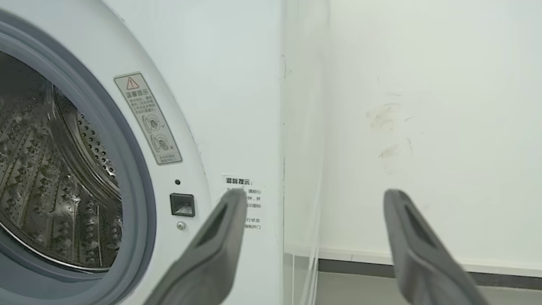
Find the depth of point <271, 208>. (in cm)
29.5 cm.
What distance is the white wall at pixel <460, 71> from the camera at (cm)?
79.3 cm.
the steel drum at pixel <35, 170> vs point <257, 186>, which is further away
The steel drum at pixel <35, 170>.
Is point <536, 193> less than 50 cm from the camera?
No.
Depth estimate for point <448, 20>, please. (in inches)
30.5 in.
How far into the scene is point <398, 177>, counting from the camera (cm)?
89.1 cm.
